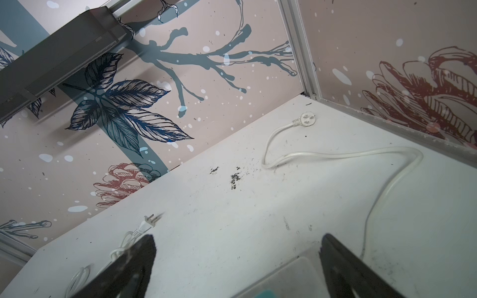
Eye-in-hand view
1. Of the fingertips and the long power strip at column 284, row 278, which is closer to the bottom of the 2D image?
the long power strip at column 284, row 278
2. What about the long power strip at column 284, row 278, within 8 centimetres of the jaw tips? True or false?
false
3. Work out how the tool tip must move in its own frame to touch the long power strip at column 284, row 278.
right by 5.7 centimetres, down by 13.3 centimetres and forward by 4.9 centimetres
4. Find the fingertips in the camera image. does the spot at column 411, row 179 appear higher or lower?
higher
